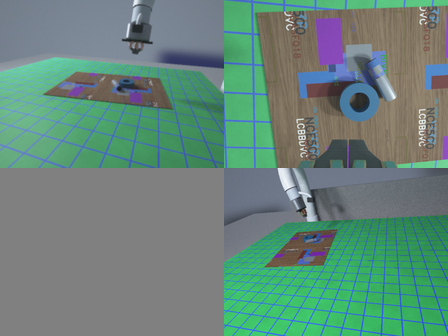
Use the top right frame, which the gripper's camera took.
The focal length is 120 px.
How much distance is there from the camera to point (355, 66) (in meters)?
0.200

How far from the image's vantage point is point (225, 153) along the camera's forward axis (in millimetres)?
231

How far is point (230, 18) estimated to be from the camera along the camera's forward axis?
0.205 metres

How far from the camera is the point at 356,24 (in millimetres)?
193

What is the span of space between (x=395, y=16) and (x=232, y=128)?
32.7 centimetres

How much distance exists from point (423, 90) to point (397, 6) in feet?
0.488

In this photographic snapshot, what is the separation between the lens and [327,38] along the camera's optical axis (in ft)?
0.650

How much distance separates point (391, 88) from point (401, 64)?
0.047 m

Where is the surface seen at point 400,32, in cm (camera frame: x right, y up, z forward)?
(10.6, 8.5, 19.0)

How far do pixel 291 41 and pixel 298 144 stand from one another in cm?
17.3

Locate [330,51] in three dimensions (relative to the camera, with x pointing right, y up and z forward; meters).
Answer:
(-0.007, 0.052, 0.200)

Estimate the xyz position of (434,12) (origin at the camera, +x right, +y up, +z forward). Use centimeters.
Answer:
(16.2, 11.8, 18.4)

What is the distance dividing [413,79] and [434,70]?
0.040 metres

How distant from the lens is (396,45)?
193mm

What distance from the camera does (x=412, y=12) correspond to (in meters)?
0.186

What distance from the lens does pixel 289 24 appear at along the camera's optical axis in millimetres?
199

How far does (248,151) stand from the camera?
0.229 m

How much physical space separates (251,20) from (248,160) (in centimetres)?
23.5
